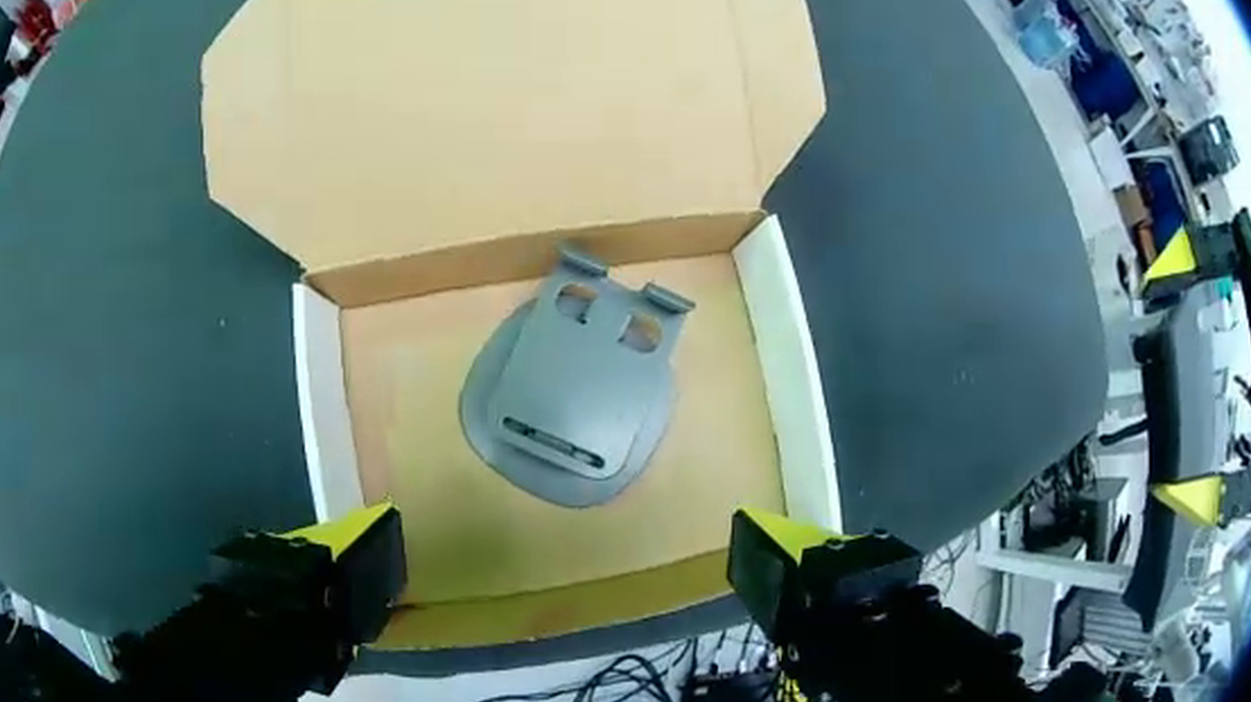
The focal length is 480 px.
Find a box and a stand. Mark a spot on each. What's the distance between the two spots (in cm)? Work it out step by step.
Box: pixel (782, 355), depth ~ 18.5 cm
Stand: pixel (570, 405), depth ~ 17.7 cm
Offset in the image plane ~ 9.0 cm
Depth offset = 18.5 - 17.7 = 0.8 cm
Distance = sqrt(offset in the image plane**2 + depth offset**2) = sqrt(9.0**2 + 0.8**2) = 9.0 cm
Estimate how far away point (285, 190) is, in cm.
14.8
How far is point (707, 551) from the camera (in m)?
0.189
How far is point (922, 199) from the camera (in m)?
0.237
